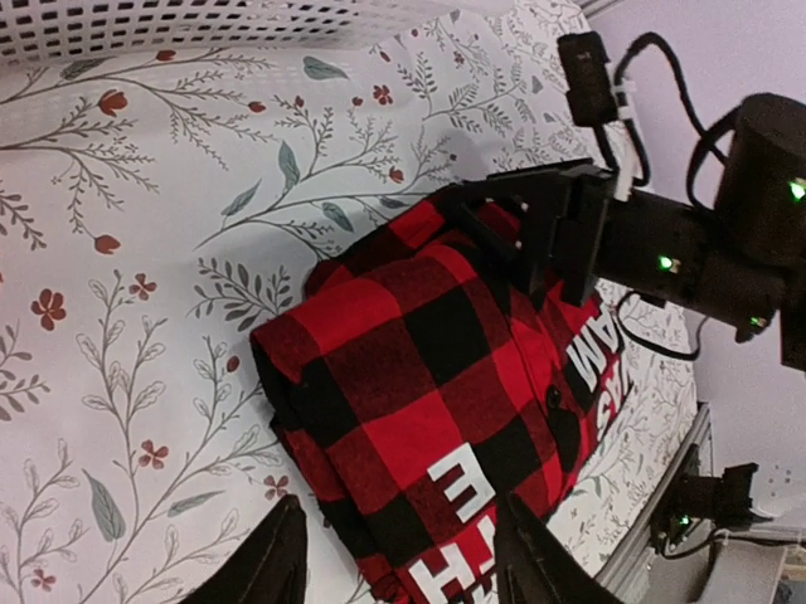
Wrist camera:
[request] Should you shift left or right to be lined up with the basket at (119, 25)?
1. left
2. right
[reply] 1.
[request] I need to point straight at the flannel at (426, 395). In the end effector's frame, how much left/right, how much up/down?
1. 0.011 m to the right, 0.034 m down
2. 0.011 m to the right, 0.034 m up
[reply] 1.
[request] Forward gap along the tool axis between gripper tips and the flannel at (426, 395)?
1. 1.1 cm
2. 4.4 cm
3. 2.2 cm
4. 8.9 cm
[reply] 4.
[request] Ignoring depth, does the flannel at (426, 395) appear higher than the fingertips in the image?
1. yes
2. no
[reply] 1.
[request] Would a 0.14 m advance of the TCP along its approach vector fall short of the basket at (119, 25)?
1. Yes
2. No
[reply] 2.
